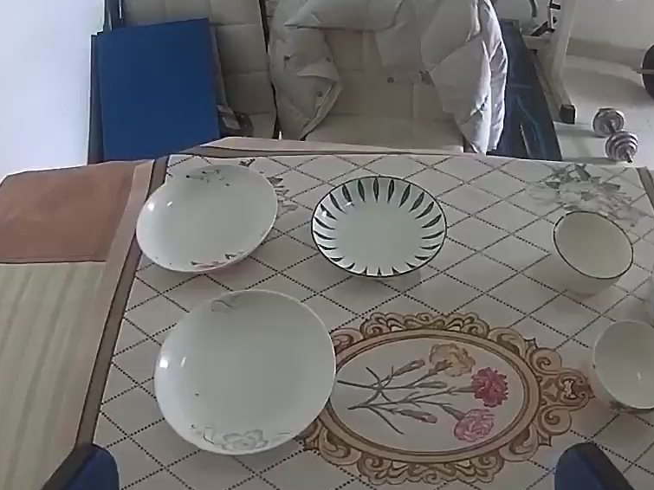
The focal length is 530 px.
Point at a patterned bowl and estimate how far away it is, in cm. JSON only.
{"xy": [247, 368], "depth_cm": 62.3}
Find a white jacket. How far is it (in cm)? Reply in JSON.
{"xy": [430, 16], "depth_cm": 111.9}
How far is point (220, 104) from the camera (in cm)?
136.6
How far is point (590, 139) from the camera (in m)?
1.923
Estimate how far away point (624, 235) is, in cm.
65.6
